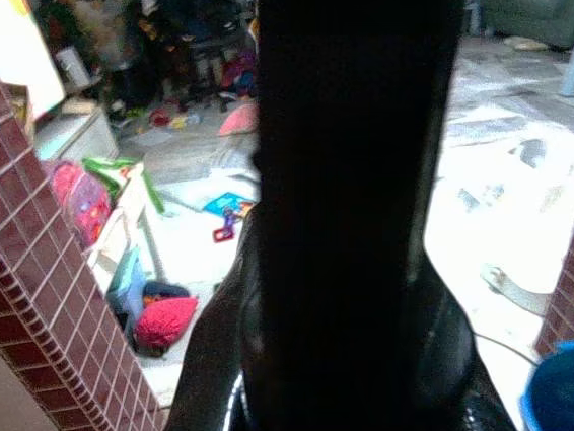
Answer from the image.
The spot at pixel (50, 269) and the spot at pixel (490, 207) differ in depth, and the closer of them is the spot at pixel (50, 269).
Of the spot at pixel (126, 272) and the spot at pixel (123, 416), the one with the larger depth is the spot at pixel (126, 272).
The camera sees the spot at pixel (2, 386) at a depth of 584mm.
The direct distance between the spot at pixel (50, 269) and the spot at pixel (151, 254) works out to 647mm.
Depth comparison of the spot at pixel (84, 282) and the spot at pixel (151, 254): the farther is the spot at pixel (151, 254).
